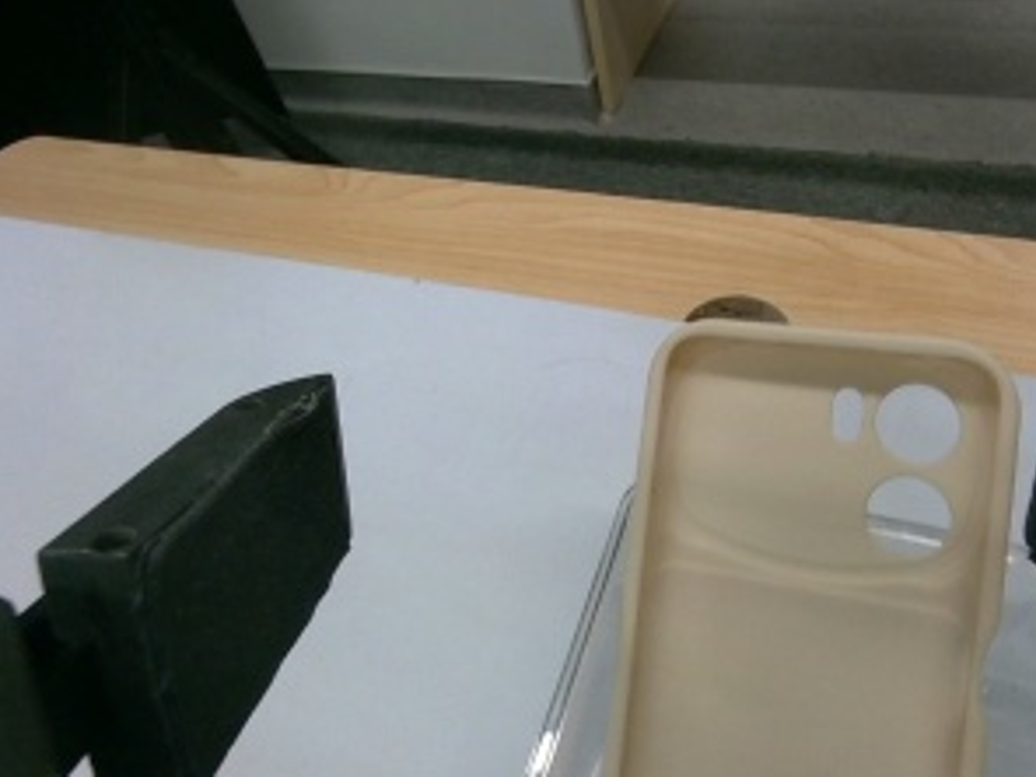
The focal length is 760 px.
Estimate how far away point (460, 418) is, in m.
0.303
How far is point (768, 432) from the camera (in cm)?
18.0
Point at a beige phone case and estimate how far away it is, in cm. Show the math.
Pixel: (806, 635)
Opposite edges: (634, 542), (1003, 583)
Size in the image = sqrt((1003 - 634)^2 + (583 - 542)^2) = 371 px
True size: about 8.0 cm
Distance = focal length * true size / size in the image = 760 * 8.0 / 371 = 16.4 cm
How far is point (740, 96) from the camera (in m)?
1.521
